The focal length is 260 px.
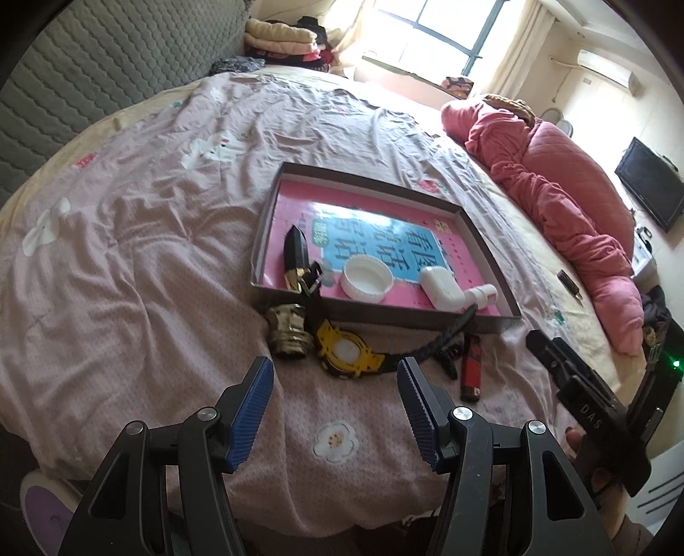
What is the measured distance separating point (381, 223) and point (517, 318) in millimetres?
214

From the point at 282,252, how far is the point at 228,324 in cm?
9.8

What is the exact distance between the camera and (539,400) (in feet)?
0.750

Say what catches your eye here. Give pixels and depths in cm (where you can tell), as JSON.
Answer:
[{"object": "glossy printed book cover", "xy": [376, 252]}, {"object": "smooth white plastic cap", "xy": [366, 278], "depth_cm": 25.0}, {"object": "threaded fitting", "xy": [288, 331], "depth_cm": 19.1}, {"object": "quilted pink duvet", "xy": [568, 183]}, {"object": "bedspread", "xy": [141, 273], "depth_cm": 19.8}, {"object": "smooth white plastic case", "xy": [442, 288], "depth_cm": 26.3}]

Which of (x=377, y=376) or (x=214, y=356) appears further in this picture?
(x=377, y=376)

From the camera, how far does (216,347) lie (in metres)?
0.184

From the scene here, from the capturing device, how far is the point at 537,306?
1.173 feet

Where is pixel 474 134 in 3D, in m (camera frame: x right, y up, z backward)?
(0.537, 0.625, -0.796)

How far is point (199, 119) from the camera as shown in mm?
401

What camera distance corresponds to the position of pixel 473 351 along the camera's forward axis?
25.6 centimetres

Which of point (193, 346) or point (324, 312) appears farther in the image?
point (324, 312)

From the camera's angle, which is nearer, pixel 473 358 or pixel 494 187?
pixel 473 358

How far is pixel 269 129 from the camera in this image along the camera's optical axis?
0.451 metres

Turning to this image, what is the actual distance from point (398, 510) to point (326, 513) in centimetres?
6.3

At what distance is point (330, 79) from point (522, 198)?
3.883 ft

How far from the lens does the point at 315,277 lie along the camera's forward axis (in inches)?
8.59

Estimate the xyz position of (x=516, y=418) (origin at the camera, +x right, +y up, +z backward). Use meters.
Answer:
(0.196, -0.137, -0.215)

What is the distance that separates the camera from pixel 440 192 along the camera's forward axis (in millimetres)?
478
